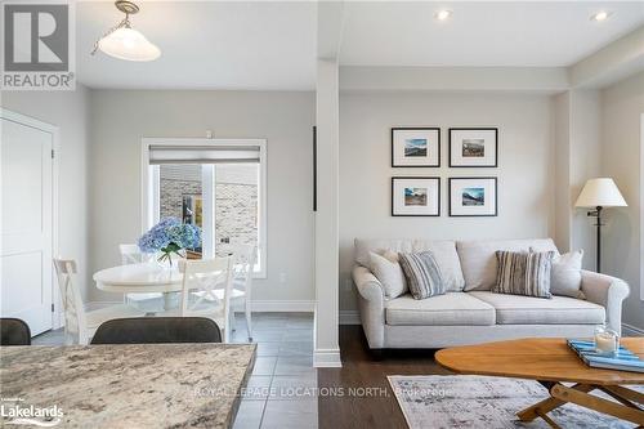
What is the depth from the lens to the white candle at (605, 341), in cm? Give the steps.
Edges: (594, 343), (618, 343)
Real size across the line of sight ≈ 12.6 cm
Size in the image = 618 − 594 = 24 px
Focal length ≈ 360 px
Distance = focal length × real size / size in the image = 360 × 12.6 / 24 = 189.0 cm
